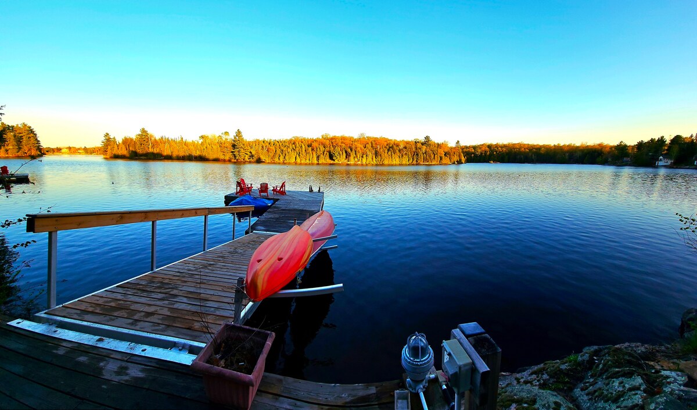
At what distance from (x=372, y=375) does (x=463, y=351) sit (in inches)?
127

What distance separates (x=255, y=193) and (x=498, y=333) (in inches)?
747

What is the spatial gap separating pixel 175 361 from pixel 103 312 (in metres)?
1.64

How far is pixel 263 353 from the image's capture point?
94.0 inches

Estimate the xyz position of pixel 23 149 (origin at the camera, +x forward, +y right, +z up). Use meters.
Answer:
(57.91, -70.18, 11.92)

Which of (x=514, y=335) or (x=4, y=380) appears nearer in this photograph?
(x=4, y=380)

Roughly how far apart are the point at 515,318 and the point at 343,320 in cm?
393

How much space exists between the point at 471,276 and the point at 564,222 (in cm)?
1043

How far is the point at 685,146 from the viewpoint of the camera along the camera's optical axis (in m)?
65.4

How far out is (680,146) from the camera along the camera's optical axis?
66500 millimetres

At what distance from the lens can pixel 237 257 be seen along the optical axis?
6.20 metres

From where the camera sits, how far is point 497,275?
8250 millimetres

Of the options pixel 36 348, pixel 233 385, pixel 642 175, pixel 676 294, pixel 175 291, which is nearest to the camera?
pixel 233 385

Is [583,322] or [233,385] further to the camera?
[583,322]

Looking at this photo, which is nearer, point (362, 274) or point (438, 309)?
point (438, 309)

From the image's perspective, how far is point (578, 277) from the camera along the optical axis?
8211 mm

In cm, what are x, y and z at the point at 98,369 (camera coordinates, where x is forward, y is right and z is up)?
(246, -230, -151)

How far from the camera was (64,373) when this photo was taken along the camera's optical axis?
2.36 meters

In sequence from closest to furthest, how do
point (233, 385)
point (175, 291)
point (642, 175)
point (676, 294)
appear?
point (233, 385), point (175, 291), point (676, 294), point (642, 175)

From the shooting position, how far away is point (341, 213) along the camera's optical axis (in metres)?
17.1

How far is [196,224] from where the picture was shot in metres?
14.1

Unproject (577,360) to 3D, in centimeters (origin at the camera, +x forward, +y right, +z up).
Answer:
(405, 345, -234)

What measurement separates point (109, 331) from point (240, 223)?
1346 cm
